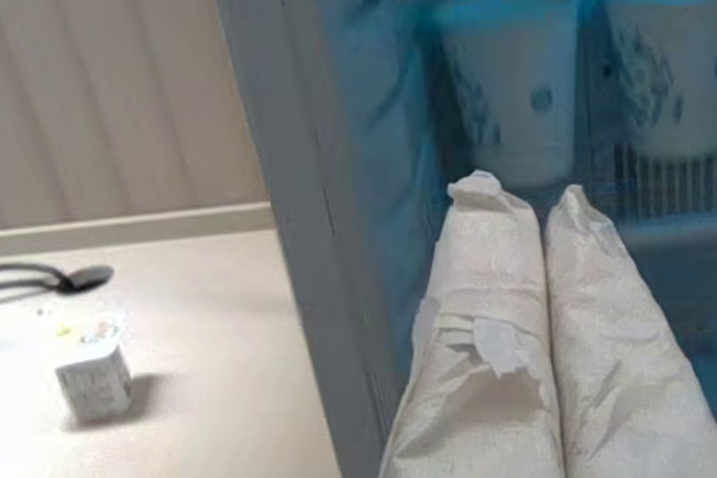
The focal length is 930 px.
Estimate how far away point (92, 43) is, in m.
0.922
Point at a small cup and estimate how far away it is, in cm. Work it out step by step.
Position in the image: (507, 29)
Edge pixels: (456, 90), (575, 87)
Span in the image = sqrt((575 - 456)^2 + (90 - 87)^2) = 119 px
Actual span: about 6.0 cm
Depth = focal length * actual span / span in the image = 930 * 6.0 / 119 = 46.9 cm
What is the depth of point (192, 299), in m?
0.886
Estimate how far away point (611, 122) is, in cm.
51.4
